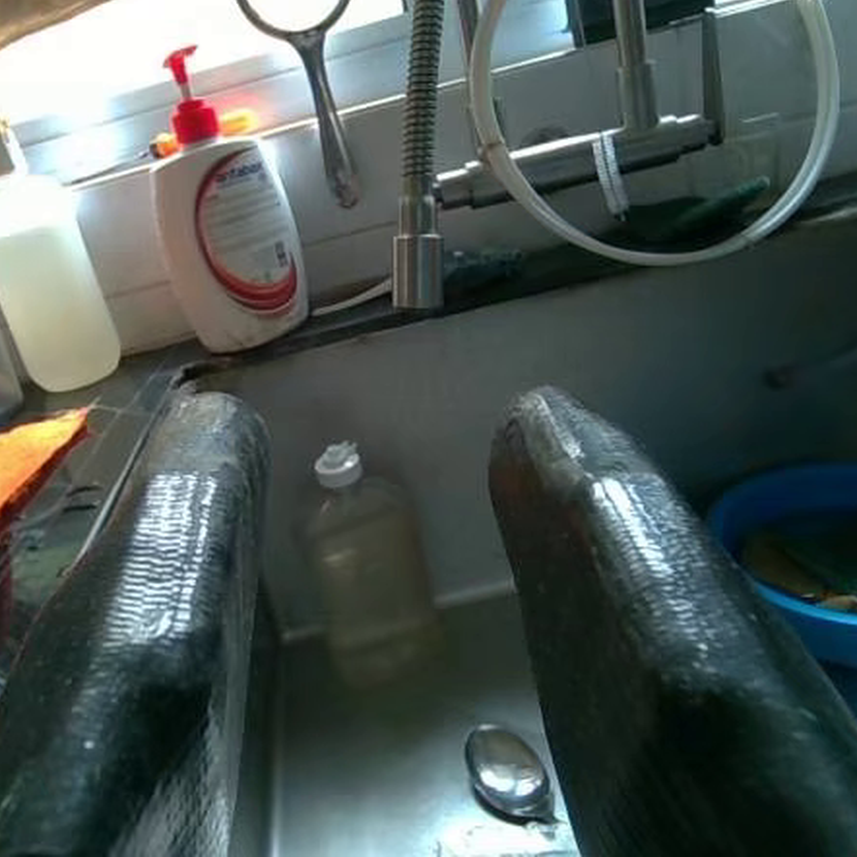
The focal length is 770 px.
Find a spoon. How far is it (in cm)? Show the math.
Position in the image: (512, 772)
Endpoints: (500, 728), (517, 820)
Size in pixels = √((517 - 500)² + (820 - 728)²) = 94 px
Real size ≈ 5.5 cm
Distance = focal length × real size / size in pixels = 770 × 5.5 / 94 = 45.1 cm
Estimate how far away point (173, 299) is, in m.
0.57
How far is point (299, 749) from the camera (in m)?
0.49
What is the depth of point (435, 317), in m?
0.50
